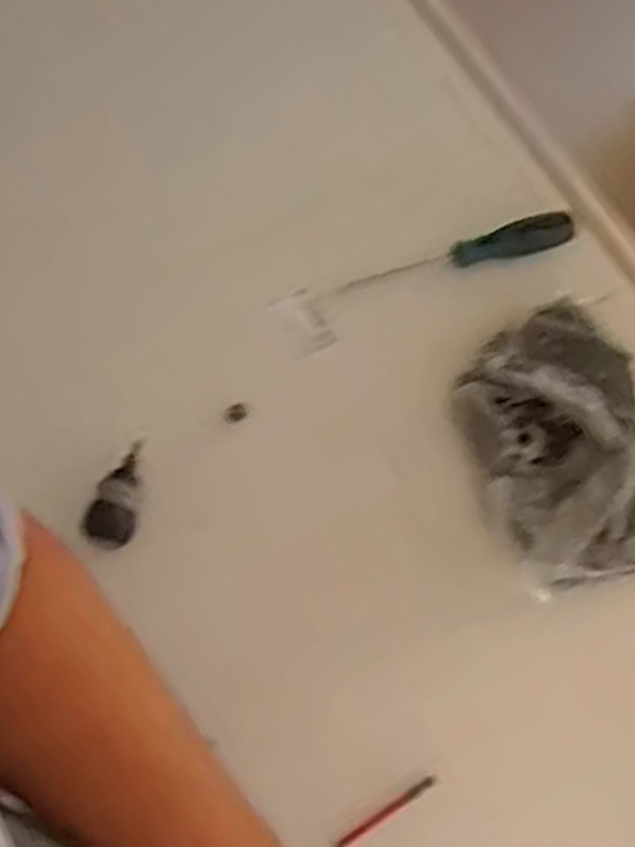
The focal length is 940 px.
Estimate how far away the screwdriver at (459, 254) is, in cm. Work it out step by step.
Edge pixels: (335, 289), (575, 222)
Real size across the view ~ 21.7 cm
Size in pixels = sqrt((575 - 335)**2 + (289 - 222)**2) = 249 px
Distance from the camera = focal length * real size / size in pixels = 940 * 21.7 / 249 = 81.9 cm
